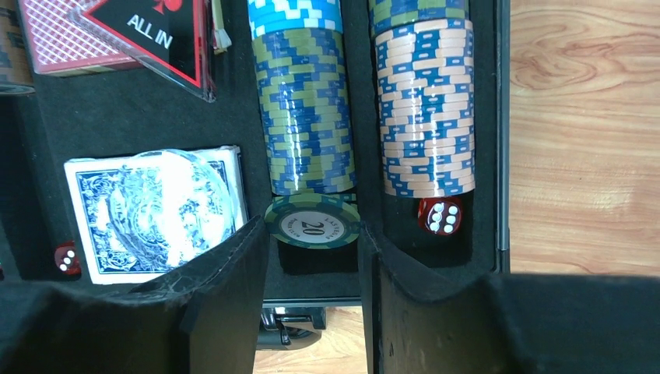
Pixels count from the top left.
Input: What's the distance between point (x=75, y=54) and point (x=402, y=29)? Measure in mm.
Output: About 144 mm.
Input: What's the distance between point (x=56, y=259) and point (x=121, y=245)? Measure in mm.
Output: About 57 mm.
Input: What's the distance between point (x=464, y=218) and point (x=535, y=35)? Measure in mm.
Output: About 110 mm.
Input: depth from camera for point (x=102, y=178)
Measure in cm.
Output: I'd estimate 16.1 cm.
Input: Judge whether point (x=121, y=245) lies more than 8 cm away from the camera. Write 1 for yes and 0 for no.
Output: 1
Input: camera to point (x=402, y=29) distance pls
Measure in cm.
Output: Roughly 12.6 cm from the viewpoint.
